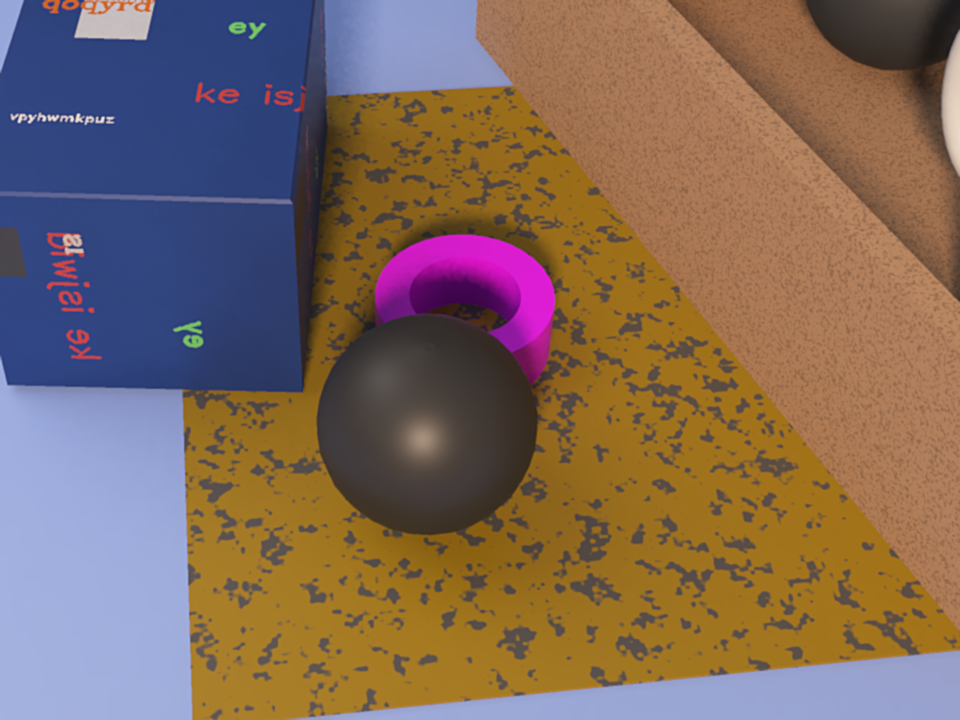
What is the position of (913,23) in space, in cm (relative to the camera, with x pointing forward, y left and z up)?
(54.3, -14.1, 11.0)

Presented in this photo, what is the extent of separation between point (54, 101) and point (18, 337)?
65mm

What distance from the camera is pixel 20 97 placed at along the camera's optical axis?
44.3 centimetres

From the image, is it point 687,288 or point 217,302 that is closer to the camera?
point 217,302

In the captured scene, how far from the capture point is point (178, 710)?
0.40 m

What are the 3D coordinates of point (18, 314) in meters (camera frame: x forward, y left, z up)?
(0.447, 0.124, 0.012)

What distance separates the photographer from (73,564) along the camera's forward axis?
0.43 m

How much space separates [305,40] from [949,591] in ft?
0.75

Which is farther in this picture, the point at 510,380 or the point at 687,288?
the point at 687,288

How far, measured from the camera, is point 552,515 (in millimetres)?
444

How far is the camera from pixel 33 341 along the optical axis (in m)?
0.46

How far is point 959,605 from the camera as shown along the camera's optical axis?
0.42 meters

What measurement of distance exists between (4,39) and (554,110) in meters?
0.20

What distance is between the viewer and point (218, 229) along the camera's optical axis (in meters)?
0.42

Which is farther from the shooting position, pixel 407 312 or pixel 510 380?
pixel 407 312

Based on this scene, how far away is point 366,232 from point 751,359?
0.415 ft

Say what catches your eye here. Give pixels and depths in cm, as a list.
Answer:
- ball [427,424]: 39.9 cm

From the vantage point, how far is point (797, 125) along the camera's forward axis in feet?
1.84
